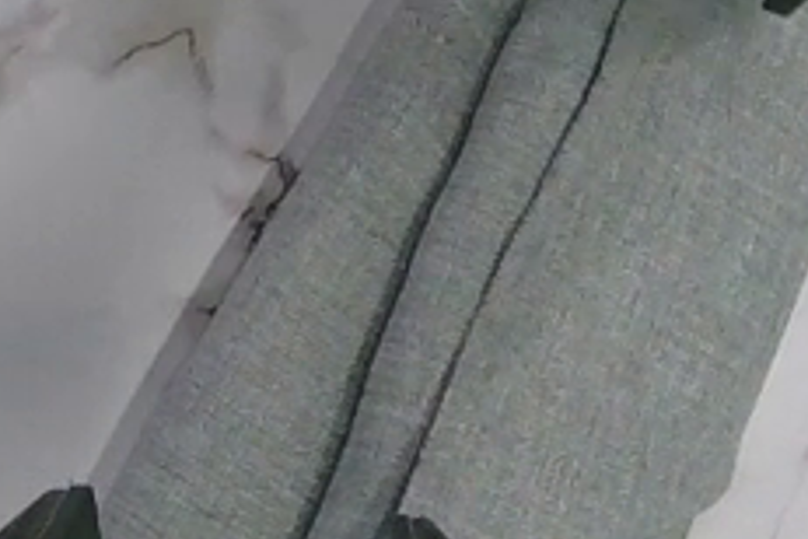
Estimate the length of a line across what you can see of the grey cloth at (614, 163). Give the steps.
Actual size ≈ 8.8 cm
Edge pixels: (379, 34), (805, 268)
Size in pixels = √((805 - 379)² + (268 - 34)²) = 486 px
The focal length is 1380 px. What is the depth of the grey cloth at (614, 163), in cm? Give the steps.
Depth = focal length × actual size / size in pixels = 1380 × 8.8 / 486 = 25.0 cm
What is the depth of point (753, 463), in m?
0.27
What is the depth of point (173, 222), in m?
0.23
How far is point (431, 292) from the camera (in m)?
0.23
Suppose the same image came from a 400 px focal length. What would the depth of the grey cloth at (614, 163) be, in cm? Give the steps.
Depth = focal length × actual size / size in pixels = 400 × 8.8 / 486 = 7.2 cm
